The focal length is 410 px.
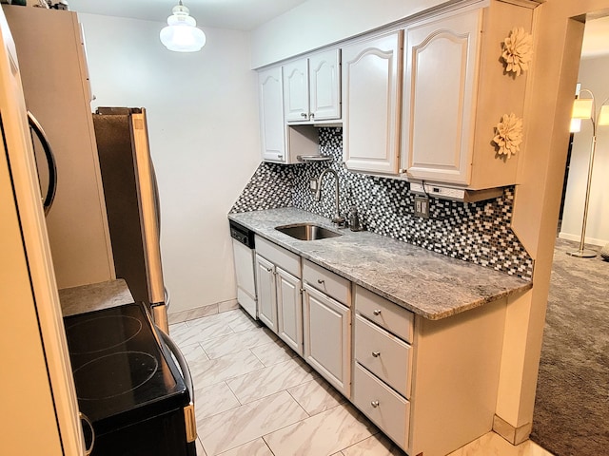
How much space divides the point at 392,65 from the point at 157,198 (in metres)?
1.40

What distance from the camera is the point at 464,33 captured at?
175cm

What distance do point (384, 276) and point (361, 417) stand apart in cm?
91

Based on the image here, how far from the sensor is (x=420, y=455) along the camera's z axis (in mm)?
1951

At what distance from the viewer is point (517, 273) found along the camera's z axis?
1.99m

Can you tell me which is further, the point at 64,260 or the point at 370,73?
the point at 370,73

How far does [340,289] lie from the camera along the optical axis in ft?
7.42

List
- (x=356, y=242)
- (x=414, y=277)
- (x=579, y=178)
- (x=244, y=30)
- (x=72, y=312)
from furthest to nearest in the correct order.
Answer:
(x=579, y=178)
(x=244, y=30)
(x=356, y=242)
(x=414, y=277)
(x=72, y=312)

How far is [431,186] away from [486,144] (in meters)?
0.34

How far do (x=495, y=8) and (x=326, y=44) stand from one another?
115 centimetres

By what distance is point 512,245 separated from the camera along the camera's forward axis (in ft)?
6.55

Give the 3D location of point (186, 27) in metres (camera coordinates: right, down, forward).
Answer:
(-0.66, -1.11, 2.25)

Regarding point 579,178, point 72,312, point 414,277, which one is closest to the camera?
point 72,312

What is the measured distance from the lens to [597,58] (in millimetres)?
5301

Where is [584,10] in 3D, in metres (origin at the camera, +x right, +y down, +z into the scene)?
(1.12, -0.87, 1.63)

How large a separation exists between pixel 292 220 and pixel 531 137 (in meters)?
1.96

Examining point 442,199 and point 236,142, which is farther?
point 236,142

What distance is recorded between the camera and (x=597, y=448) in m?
2.07

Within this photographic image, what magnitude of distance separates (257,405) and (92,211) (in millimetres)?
1545

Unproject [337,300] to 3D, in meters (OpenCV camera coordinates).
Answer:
(0.19, 0.41, 2.31)

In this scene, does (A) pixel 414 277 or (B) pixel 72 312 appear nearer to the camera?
(B) pixel 72 312

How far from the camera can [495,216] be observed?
207 cm

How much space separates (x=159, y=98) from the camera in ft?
10.7
